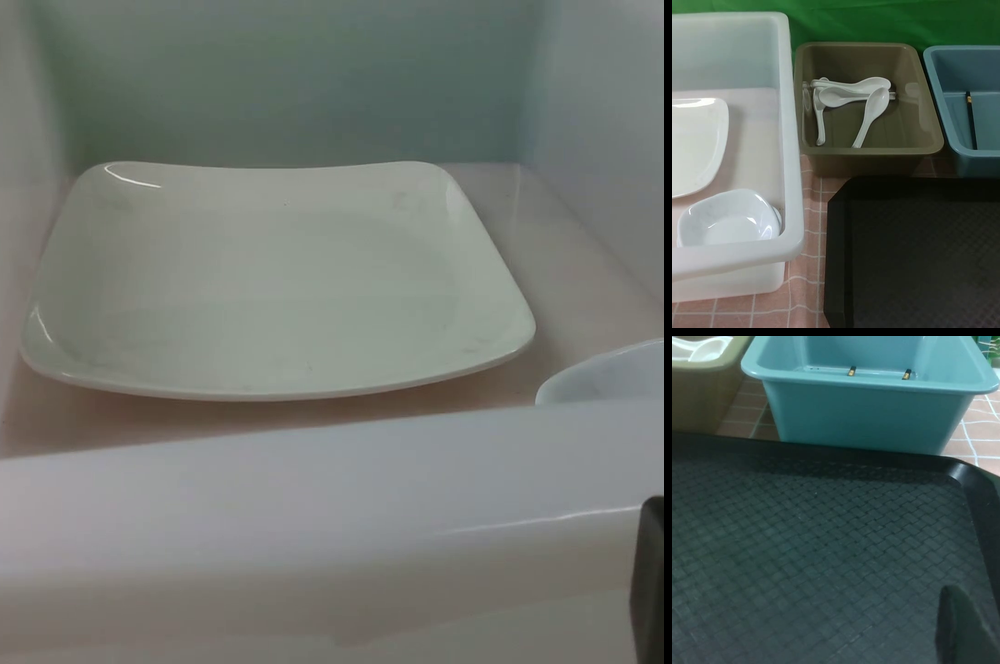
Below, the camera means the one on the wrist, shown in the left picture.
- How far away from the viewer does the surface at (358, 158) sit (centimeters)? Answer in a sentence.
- As far as I can tell, the surface at (358, 158) is 60.5 cm from the camera.
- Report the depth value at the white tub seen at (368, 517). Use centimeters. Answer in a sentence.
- The scene depth at the white tub seen at (368, 517) is 13.3 cm.
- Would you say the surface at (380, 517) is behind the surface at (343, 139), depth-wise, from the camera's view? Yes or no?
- No
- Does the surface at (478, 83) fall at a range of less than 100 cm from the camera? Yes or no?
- Yes
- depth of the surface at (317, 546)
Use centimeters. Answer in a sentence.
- The photo places the surface at (317, 546) at a depth of 12.9 cm.
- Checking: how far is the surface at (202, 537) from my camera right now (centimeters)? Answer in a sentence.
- Measured from the camera, the surface at (202, 537) is 13.0 cm away.
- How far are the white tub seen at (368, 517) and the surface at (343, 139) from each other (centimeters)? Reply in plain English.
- Straight-line distance, the white tub seen at (368, 517) to the surface at (343, 139): 49.4 cm.
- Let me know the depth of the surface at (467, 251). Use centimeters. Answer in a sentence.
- The z-distance from the camera to the surface at (467, 251) is 50.7 cm.
